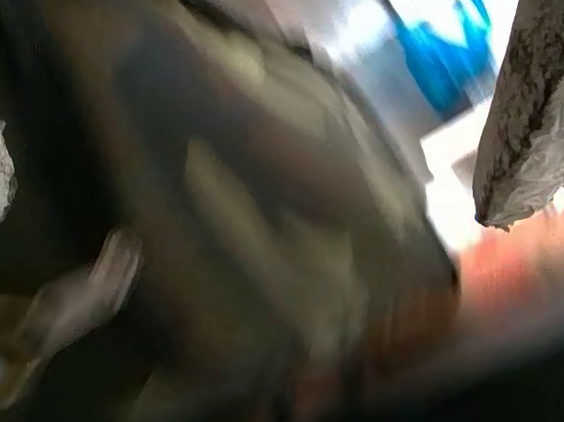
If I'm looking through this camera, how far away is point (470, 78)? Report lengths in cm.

227.6 cm.

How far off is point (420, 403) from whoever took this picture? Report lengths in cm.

42.3 cm.

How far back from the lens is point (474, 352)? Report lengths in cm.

41.4 cm.

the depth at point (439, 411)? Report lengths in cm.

41.8 cm.

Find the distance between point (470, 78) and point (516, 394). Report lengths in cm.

206.5 cm.

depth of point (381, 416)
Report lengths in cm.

43.6 cm.

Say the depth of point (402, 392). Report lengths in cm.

43.0 cm.

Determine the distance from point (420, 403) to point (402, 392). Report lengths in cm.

1.4 cm.

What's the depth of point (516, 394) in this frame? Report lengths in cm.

39.6 cm.

